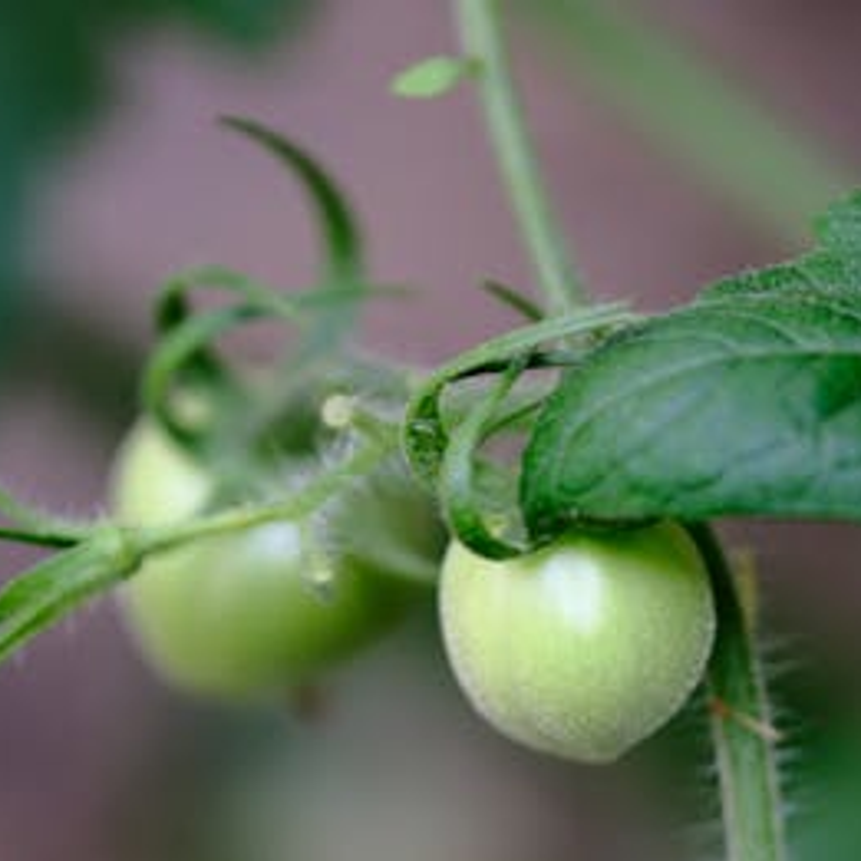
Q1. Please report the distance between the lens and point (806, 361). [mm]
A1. The distance between the lens and point (806, 361) is 262 mm.

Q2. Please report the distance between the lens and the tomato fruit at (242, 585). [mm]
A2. The distance between the lens and the tomato fruit at (242, 585) is 312 mm.

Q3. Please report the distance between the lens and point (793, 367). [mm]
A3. The distance between the lens and point (793, 367) is 261 mm.

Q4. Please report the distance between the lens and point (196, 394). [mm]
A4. The distance between the lens and point (196, 394) is 314 mm.

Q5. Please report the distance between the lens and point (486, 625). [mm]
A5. The distance between the lens and point (486, 625) is 269 mm.

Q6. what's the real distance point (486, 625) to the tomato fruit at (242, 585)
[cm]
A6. Going straight from point (486, 625) to the tomato fruit at (242, 585) covers 4.7 cm.

